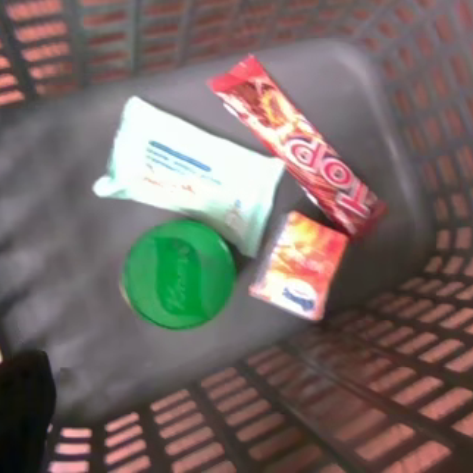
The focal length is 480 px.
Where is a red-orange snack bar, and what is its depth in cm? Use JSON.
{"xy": [250, 93], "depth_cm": 39.9}
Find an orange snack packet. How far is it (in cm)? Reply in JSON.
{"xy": [298, 268], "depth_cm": 37.1}
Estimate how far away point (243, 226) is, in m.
0.36
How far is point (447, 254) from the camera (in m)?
0.41
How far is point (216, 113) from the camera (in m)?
0.40
